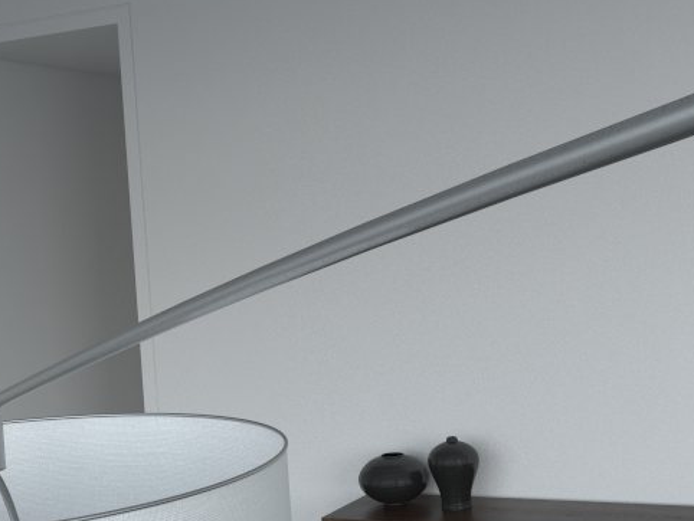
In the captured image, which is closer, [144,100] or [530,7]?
[530,7]

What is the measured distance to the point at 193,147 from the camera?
493 cm

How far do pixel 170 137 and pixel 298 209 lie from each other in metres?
0.64

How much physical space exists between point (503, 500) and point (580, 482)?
0.27 metres

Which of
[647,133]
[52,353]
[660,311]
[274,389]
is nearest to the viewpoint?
[647,133]

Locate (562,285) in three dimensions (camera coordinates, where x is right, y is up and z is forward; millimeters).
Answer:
(722, -84, 4287)

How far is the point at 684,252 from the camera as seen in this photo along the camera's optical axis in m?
4.09

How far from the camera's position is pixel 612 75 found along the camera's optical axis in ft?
13.6

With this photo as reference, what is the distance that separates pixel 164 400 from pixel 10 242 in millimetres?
1291

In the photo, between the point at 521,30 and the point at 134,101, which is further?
the point at 134,101

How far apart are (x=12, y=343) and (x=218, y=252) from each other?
56.4 inches

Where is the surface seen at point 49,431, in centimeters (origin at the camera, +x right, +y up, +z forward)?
(-26, -15, 113)

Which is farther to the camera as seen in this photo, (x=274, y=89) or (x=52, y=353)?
(x=52, y=353)

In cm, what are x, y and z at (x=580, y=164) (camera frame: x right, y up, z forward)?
(6, 2, 33)

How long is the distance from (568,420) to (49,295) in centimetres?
280

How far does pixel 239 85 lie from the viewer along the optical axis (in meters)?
4.81

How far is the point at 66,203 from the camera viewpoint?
619cm

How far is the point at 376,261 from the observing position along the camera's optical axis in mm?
4597

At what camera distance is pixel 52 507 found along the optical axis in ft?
3.73

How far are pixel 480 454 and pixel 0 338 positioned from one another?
2418 mm

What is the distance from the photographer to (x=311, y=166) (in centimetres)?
469

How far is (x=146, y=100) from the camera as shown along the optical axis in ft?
16.4

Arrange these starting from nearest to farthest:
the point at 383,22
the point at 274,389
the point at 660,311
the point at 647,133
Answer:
the point at 647,133 < the point at 660,311 < the point at 383,22 < the point at 274,389
